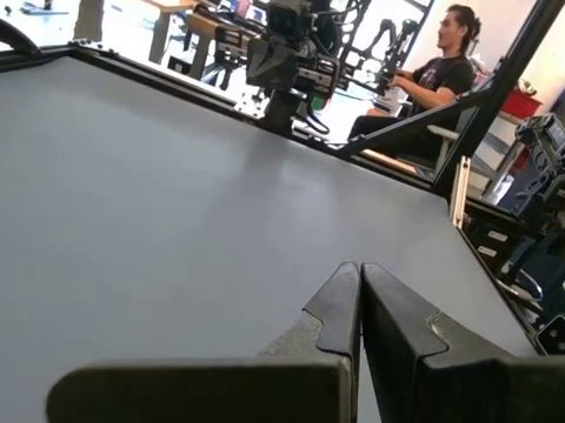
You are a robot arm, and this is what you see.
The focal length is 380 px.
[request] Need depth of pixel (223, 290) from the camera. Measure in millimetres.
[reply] 338 mm
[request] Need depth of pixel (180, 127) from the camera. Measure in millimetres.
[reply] 622 mm
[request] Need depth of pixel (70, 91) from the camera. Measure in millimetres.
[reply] 585 mm
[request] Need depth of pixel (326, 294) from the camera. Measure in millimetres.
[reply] 83 mm
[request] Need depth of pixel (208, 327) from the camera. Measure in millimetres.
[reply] 298 mm
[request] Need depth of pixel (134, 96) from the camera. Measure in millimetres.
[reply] 665 mm
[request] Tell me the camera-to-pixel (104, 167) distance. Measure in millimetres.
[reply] 444 mm
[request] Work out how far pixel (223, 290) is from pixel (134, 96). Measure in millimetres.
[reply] 461 mm
